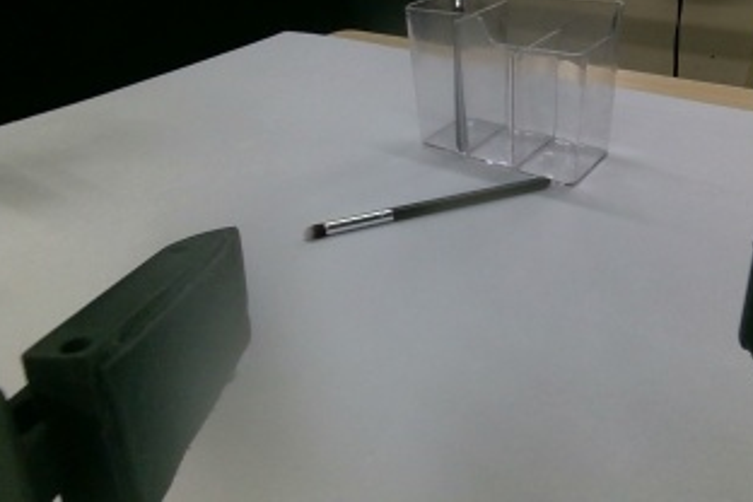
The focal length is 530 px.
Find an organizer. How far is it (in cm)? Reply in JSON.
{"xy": [512, 56], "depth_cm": 30.7}
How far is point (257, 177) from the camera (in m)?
0.38
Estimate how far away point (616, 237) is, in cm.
28.6
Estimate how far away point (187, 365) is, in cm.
7.0
